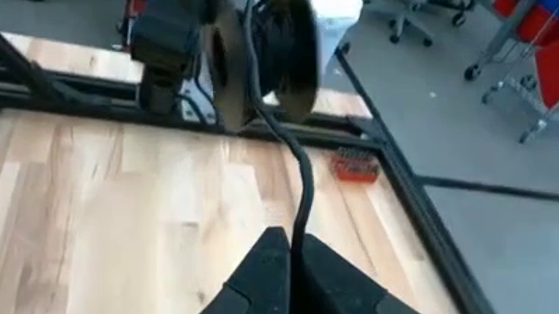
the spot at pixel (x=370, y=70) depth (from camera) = 295.4 centimetres
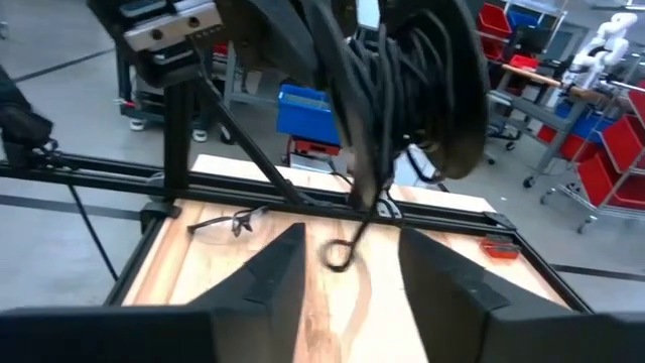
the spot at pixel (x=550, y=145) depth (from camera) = 308.4 centimetres
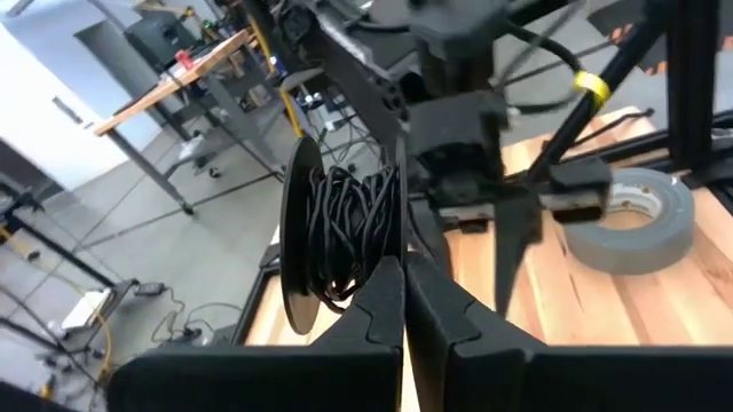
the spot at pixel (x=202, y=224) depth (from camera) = 309.8 centimetres
